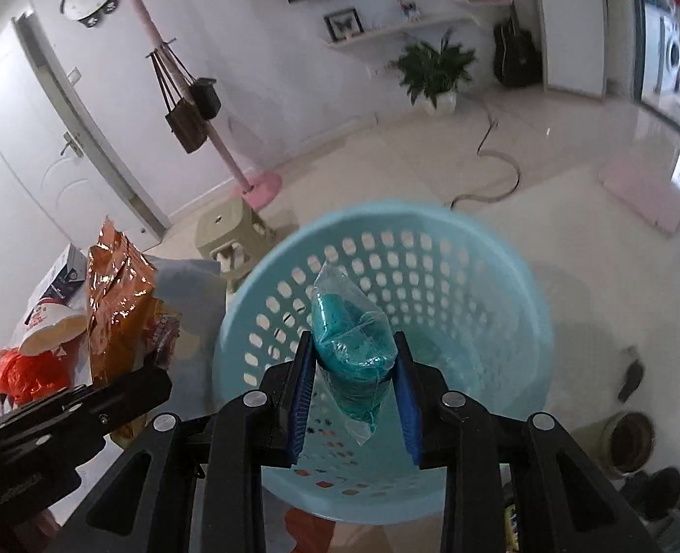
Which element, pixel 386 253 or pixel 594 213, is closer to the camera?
pixel 386 253

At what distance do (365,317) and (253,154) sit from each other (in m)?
1.796

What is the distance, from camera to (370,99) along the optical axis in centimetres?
157.4

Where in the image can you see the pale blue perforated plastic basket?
(452,264)

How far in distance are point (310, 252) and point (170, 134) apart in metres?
1.634

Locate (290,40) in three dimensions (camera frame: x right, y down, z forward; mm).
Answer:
(-276, -1224, 1211)

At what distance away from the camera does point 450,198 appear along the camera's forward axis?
114.7cm

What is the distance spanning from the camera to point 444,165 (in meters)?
1.267

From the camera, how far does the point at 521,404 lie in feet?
0.500

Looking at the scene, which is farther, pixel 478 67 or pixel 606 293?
pixel 478 67

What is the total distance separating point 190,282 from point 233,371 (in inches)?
3.86

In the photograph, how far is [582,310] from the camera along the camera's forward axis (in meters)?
0.368

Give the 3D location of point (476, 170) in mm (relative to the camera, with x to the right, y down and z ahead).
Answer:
(599, -468, 1187)

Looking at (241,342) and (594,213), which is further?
(594,213)

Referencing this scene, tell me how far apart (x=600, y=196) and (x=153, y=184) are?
2114 mm

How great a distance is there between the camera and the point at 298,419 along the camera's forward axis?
83 mm

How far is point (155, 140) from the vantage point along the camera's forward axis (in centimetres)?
138.7

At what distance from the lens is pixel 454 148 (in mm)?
1318
